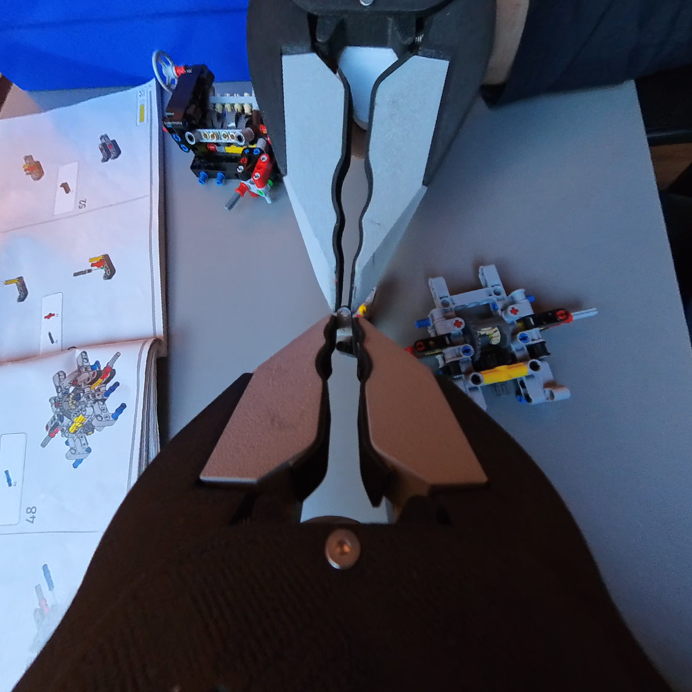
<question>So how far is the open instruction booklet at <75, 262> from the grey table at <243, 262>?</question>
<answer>That's roughly 13.9 centimeters.</answer>
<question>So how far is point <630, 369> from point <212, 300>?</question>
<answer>That's roughly 27.5 centimeters.</answer>
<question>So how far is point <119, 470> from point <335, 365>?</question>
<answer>That's roughly 14.8 centimeters.</answer>
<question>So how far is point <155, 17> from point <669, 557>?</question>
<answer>That's roughly 48.4 centimeters.</answer>
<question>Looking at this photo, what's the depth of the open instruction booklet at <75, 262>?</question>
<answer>About 23.2 centimeters from the camera.</answer>
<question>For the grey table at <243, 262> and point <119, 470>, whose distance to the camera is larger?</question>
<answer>Farther: the grey table at <243, 262></answer>
